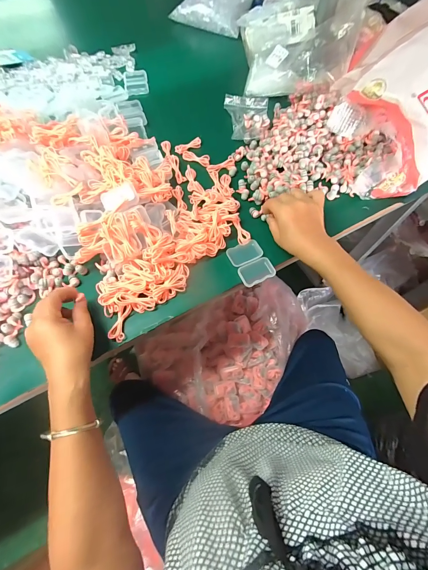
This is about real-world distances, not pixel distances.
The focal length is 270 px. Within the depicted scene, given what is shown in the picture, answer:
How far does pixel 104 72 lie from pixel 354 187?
635mm

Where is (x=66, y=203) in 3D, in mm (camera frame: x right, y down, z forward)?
(-233, -129, 423)

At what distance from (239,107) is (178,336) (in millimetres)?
567

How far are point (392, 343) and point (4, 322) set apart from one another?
1.749 feet

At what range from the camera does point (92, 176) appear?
1.466ft

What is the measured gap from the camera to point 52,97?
0.584 m

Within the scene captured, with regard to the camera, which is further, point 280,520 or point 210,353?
point 210,353

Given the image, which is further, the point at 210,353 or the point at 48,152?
the point at 210,353

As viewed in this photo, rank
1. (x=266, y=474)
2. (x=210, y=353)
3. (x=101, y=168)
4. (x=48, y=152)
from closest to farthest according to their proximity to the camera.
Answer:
(x=266, y=474), (x=48, y=152), (x=101, y=168), (x=210, y=353)

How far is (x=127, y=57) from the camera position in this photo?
0.685 meters

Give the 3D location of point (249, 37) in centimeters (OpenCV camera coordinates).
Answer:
(8.4, -59.7, 64.4)

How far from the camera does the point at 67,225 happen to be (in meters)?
0.422

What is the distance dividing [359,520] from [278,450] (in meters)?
0.152

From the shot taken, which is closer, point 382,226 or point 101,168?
point 101,168

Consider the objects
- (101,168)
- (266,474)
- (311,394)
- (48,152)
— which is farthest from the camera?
(311,394)

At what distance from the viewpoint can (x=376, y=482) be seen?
10.28 inches

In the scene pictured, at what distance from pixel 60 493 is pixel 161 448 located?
24.9cm

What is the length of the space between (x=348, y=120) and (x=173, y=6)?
637 mm

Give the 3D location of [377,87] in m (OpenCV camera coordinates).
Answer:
(0.270, -0.328, 0.444)

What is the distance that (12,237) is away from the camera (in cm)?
37.7

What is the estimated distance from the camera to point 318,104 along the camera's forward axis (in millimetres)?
538

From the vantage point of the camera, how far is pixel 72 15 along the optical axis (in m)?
0.818

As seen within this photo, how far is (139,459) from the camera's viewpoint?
20.20 inches
